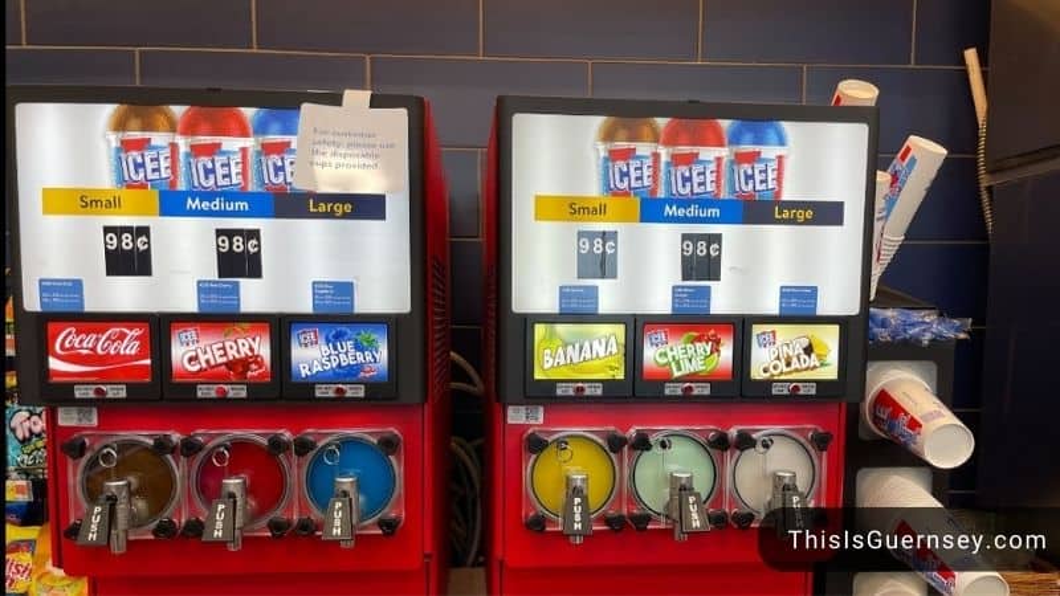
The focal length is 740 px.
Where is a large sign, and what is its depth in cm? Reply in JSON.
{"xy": [194, 215], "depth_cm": 80.4}
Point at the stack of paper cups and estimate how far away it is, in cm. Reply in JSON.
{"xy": [908, 190], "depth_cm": 100.0}
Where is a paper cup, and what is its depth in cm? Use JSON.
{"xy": [916, 419], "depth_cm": 89.4}
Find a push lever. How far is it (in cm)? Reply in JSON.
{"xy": [109, 518], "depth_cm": 79.5}
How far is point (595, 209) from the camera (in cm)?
83.3
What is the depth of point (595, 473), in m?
0.864
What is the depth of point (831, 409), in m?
0.882
